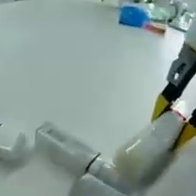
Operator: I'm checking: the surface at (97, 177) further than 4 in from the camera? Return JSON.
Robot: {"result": true}
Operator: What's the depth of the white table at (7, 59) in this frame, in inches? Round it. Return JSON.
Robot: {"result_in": 18}
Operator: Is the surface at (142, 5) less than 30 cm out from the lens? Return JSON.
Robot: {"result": false}
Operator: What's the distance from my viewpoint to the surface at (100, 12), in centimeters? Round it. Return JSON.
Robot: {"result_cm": 98}
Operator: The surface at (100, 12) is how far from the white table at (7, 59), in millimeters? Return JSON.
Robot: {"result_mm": 662}
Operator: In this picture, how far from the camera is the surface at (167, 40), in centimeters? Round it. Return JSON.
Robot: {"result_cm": 75}
